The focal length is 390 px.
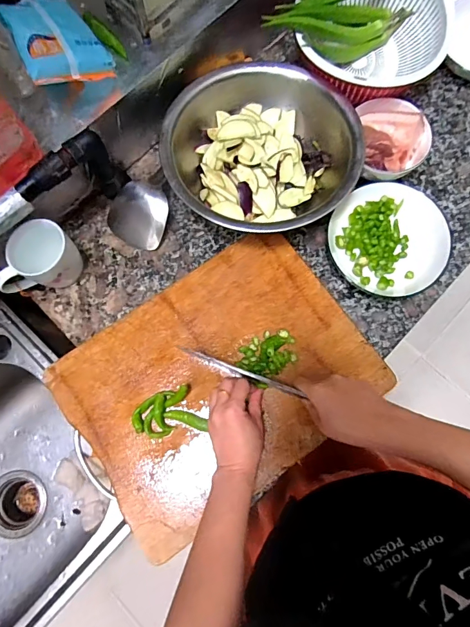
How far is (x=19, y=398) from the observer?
0.715 metres

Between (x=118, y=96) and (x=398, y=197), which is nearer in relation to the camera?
(x=118, y=96)

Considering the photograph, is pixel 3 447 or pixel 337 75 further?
pixel 3 447

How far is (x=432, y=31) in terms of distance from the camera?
23.62 inches

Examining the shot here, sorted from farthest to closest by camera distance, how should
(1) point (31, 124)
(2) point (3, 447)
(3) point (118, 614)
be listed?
(3) point (118, 614), (2) point (3, 447), (1) point (31, 124)

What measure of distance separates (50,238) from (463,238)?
0.595 meters

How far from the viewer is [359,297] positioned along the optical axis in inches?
22.51

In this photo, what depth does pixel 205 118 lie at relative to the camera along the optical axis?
0.610m

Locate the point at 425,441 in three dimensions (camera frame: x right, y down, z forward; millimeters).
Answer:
(175, 118, 359)

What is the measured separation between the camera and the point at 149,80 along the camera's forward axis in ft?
1.736

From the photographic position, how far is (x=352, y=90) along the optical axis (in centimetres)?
57.6

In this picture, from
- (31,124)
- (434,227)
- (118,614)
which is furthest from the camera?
(118,614)

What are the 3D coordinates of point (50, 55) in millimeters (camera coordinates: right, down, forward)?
(-216, -302, 457)

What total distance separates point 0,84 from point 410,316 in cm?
62.6

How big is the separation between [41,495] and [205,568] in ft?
1.510

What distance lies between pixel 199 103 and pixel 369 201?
11.78 inches

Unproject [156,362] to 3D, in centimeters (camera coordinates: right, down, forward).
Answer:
(-10.8, 6.8, 53.6)

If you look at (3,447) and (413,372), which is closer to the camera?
(3,447)

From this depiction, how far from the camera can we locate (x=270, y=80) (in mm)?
572

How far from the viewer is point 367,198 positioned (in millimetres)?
587

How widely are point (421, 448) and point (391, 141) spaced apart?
42.7cm

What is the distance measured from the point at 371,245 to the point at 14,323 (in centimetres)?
53.6

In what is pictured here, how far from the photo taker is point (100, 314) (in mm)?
570
